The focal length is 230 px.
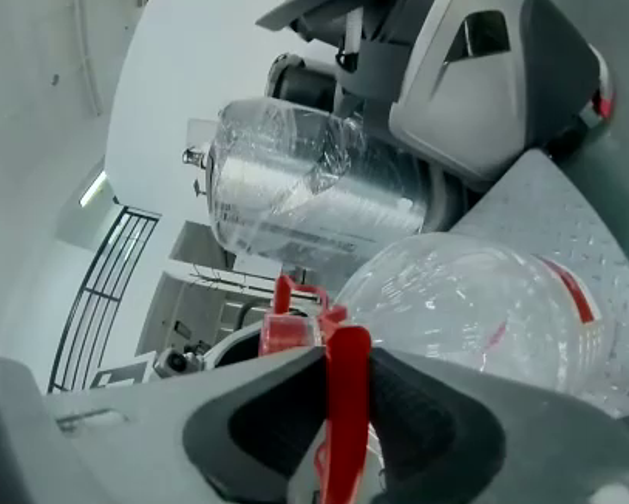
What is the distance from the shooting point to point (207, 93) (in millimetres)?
1844

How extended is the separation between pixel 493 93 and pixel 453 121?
116 mm

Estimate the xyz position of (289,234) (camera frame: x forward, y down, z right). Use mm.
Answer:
(958, -72, -102)

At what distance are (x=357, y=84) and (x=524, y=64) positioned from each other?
0.375 m

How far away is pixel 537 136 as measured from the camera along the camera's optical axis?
412mm

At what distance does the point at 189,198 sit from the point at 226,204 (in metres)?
2.911

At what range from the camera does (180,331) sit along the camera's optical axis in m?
4.252

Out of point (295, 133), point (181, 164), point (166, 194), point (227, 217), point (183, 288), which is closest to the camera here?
point (295, 133)

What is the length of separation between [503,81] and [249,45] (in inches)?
76.48

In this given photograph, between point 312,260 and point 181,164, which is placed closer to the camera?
point 312,260

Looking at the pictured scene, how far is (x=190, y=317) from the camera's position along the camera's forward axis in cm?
497.0

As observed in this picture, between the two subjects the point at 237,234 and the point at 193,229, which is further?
the point at 193,229

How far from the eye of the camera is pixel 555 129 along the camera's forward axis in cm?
37.4

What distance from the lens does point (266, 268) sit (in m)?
4.230

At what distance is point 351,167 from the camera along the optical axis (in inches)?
30.55

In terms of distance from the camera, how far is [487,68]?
0.316m

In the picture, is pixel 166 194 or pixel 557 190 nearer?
pixel 557 190

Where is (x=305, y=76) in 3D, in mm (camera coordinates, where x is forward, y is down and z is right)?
(1102, -969, -76)

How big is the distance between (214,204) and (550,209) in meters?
1.048

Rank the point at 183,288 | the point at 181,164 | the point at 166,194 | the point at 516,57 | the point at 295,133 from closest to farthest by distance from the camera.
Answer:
the point at 516,57
the point at 295,133
the point at 181,164
the point at 166,194
the point at 183,288

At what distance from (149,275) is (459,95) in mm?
4009

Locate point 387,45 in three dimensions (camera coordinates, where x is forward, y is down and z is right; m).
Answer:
(0.336, -0.395, 0.129)

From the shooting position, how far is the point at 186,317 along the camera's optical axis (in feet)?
15.482
